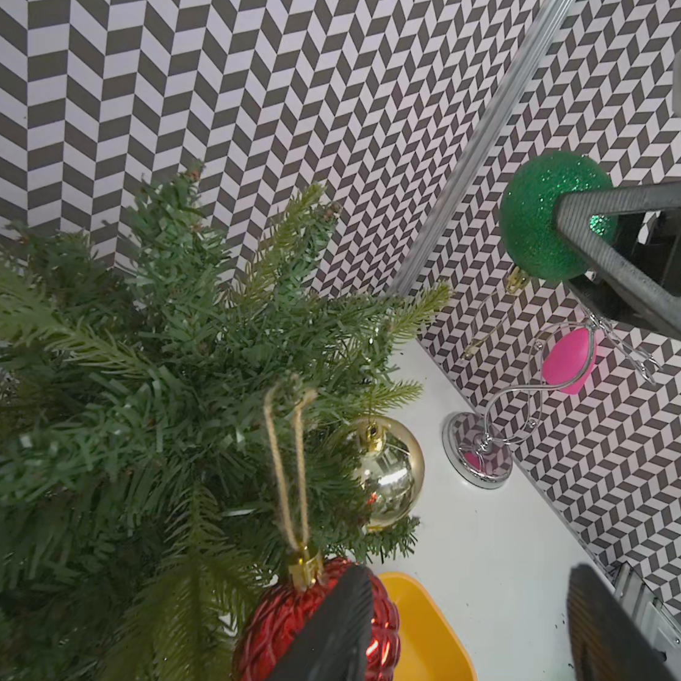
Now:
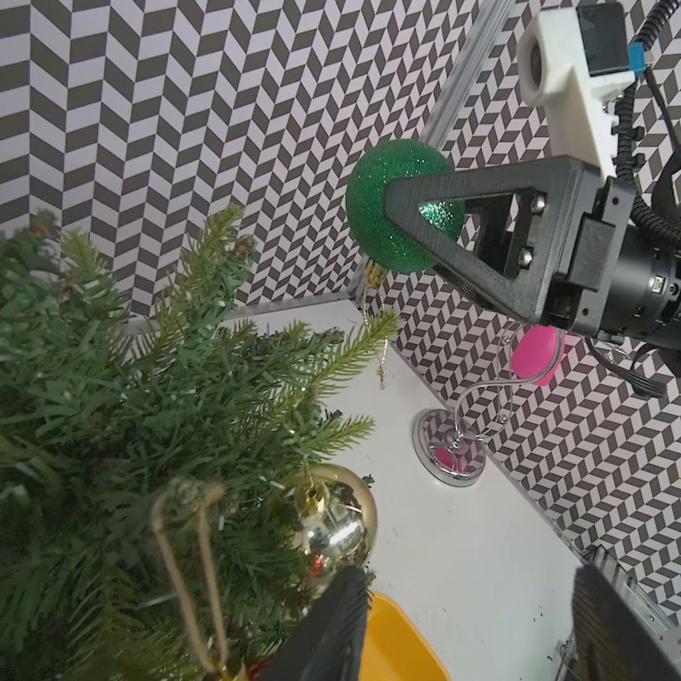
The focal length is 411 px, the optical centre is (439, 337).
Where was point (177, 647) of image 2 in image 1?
[251, 555]
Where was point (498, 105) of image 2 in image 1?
[553, 101]
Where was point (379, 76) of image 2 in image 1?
[443, 67]
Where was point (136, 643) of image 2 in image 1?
[219, 547]
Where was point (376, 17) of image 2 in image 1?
[445, 8]
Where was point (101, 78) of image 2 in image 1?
[200, 48]
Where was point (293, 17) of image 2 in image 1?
[371, 2]
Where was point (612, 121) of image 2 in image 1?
moved
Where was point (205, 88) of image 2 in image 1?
[287, 66]
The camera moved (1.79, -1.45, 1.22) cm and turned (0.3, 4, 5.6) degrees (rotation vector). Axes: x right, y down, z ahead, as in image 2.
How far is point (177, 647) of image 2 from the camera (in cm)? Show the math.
Match in image 1: (251, 555)
Lens distortion: small, but non-square pixels can throw off triangulation
Estimated depth ≈ 15.5 cm
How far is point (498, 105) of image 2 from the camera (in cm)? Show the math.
Match in image 1: (553, 101)
Lens distortion: small, but non-square pixels can throw off triangulation
Estimated depth ≈ 67.5 cm
